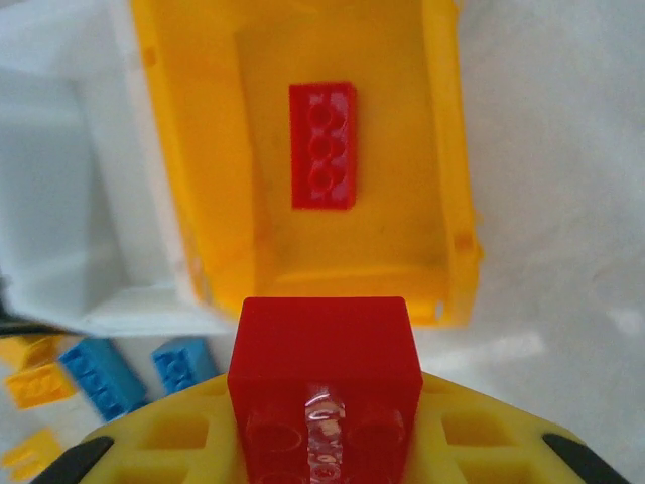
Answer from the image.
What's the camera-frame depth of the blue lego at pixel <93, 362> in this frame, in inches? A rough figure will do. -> 11
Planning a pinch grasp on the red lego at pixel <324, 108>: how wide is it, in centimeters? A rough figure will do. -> 3
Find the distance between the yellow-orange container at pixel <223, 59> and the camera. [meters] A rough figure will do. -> 0.21
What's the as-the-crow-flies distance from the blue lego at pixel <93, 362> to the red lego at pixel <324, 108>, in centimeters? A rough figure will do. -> 25
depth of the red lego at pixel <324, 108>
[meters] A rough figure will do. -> 0.20
